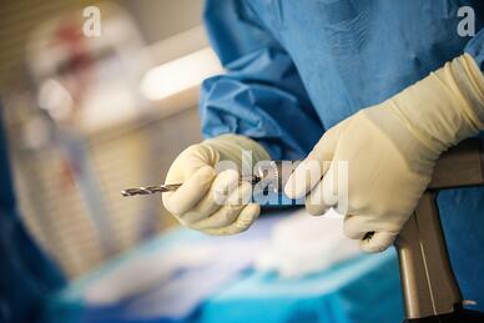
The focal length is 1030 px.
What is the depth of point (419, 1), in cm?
94.7
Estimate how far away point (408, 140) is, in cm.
87.8
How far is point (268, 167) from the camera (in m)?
0.912
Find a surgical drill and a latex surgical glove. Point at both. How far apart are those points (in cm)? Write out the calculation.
Surgical drill: pixel (428, 277), depth ≈ 88.0 cm
Latex surgical glove: pixel (394, 151), depth ≈ 88.1 cm
Difference in the image plane ≈ 11.1 cm
Depth difference = 88.1 − 88.0 = 0.1 cm
Total distance = √(difference in the image plane² + depth difference²) = √(11.1² + 0.1²) = 11.1 cm
